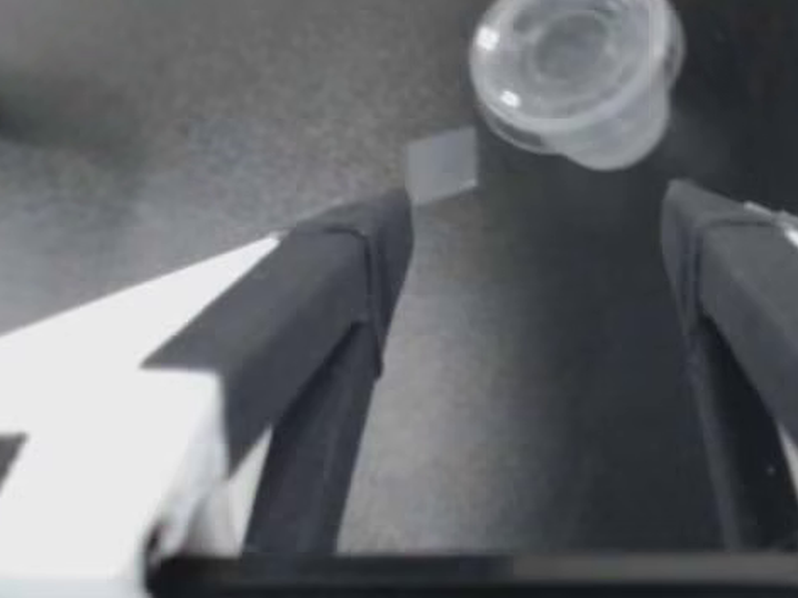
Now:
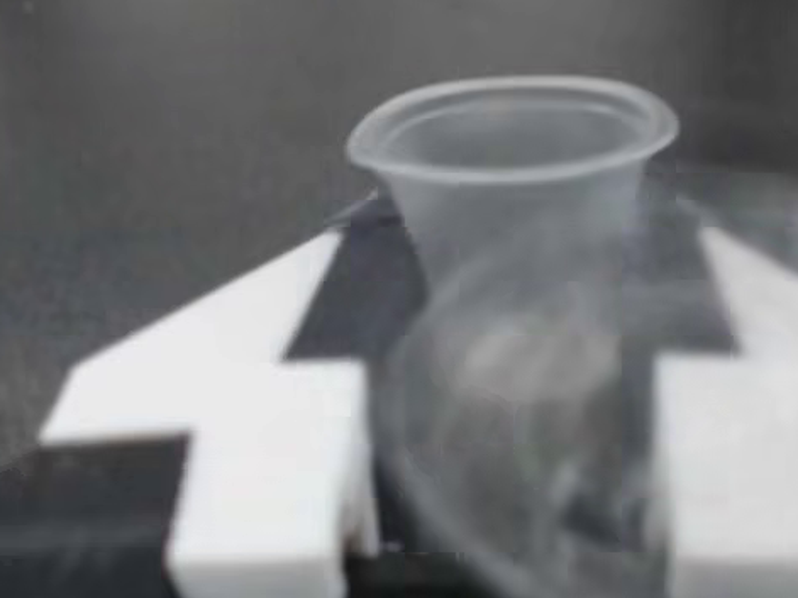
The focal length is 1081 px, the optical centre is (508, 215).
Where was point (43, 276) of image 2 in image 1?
out of view
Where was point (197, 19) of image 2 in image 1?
out of view
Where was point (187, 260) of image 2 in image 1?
out of view
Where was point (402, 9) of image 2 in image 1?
out of view
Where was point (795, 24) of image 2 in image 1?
out of view
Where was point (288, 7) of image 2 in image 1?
out of view
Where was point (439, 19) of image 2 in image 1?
out of view
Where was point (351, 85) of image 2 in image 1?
out of view
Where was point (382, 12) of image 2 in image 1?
out of view
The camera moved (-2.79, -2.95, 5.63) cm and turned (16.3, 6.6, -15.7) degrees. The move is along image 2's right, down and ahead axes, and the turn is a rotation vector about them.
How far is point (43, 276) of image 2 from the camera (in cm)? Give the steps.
In image 1: out of view, so can't triangulate
Depth by eye ≈ 28.6 cm
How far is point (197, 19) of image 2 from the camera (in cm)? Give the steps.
In image 1: out of view, so can't triangulate
Depth by eye ≈ 37.4 cm
